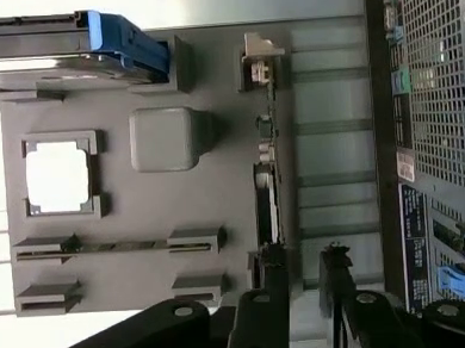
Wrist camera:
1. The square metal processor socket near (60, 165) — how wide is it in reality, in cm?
4.9 cm
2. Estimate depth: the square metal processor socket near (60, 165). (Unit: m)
0.335 m
